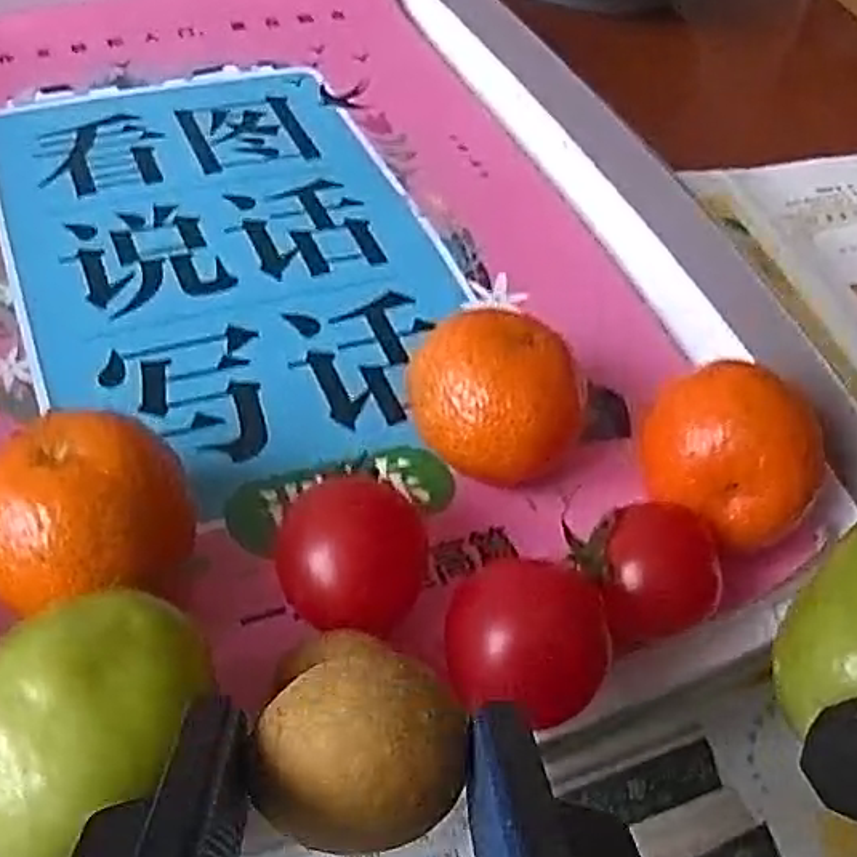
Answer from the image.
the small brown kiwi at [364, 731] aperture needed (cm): 2.5
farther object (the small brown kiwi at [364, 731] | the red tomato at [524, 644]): red tomato
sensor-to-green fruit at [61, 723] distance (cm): 13.5
